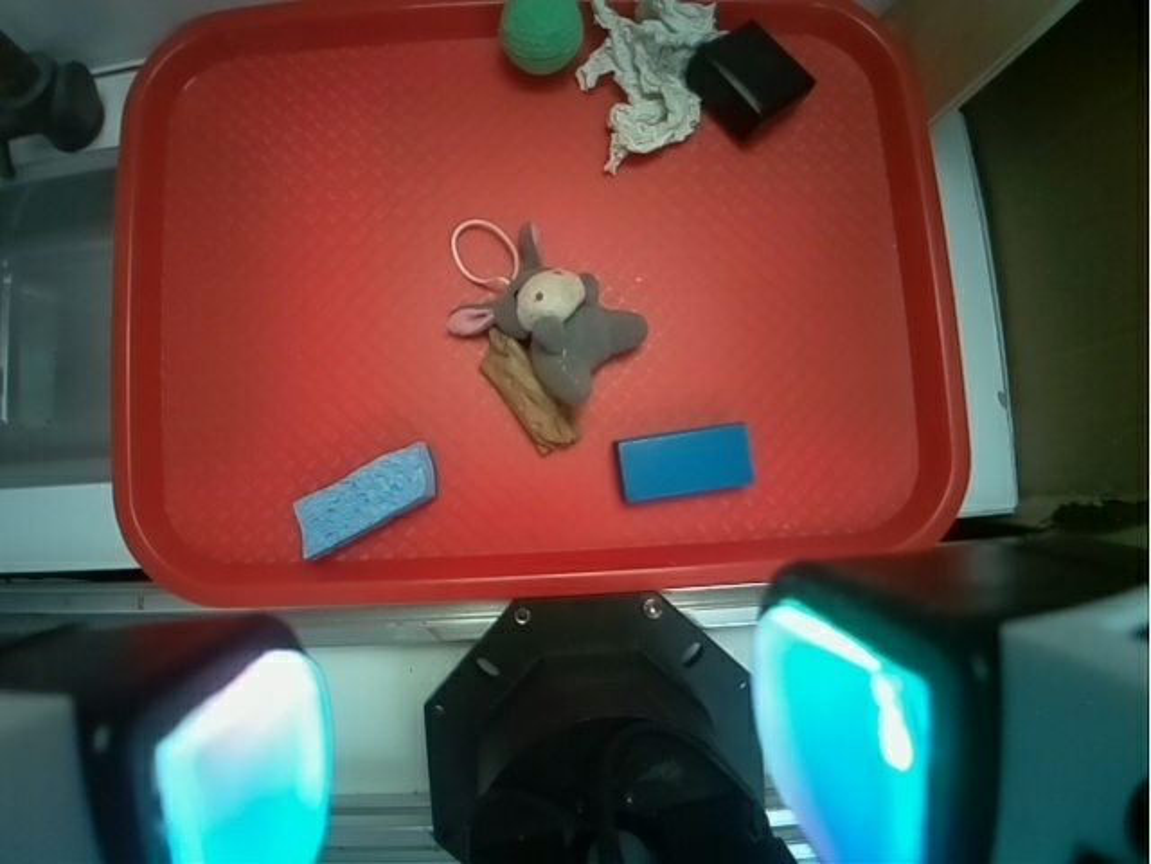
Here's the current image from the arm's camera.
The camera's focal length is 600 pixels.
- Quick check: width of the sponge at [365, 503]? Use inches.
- roughly 1.1 in
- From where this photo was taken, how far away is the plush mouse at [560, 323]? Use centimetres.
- roughly 26.4 cm
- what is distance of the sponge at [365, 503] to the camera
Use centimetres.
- roughly 26.9 cm
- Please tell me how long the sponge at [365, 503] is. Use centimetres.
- roughly 6.8 cm
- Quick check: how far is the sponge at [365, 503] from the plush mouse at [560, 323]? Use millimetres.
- roughly 119 mm
